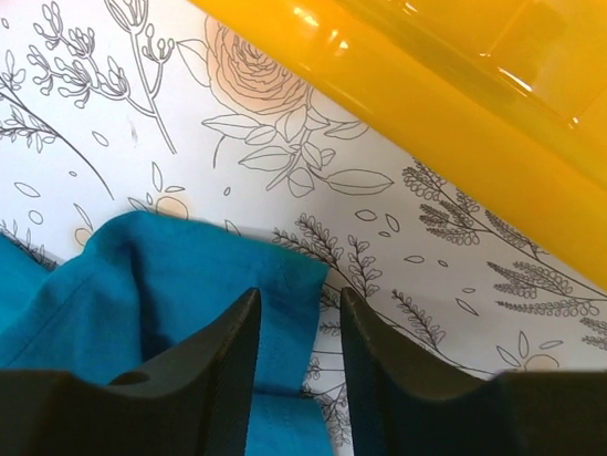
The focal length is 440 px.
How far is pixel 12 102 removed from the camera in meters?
0.16

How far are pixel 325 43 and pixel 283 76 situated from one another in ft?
0.22

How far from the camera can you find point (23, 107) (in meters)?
0.16

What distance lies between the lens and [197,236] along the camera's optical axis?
0.511 feet

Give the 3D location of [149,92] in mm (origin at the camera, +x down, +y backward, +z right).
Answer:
(-45, -144, -51)

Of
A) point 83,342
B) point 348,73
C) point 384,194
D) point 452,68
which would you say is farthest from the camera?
point 83,342

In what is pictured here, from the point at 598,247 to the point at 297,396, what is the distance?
5.11 inches

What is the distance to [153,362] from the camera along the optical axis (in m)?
0.08

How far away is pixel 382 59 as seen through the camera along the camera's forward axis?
67mm

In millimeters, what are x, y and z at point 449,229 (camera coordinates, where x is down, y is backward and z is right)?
(1, -136, 46)

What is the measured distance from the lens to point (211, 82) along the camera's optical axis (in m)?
0.14

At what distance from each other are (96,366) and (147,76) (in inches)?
4.18

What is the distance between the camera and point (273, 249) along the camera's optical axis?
5.94 inches

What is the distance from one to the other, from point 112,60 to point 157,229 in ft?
0.19

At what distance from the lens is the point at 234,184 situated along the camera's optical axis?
0.485 ft

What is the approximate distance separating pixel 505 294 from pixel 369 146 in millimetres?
65

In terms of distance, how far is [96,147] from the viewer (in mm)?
155

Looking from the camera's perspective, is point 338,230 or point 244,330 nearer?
point 244,330

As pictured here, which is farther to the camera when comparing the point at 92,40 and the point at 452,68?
the point at 92,40

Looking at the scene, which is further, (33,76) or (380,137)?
(33,76)

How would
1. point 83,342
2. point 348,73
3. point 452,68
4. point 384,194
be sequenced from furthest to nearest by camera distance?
point 83,342 → point 384,194 → point 452,68 → point 348,73

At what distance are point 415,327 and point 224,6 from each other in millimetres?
119

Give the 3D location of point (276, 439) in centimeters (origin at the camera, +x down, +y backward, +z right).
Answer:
(8.5, -17.1, -1.1)
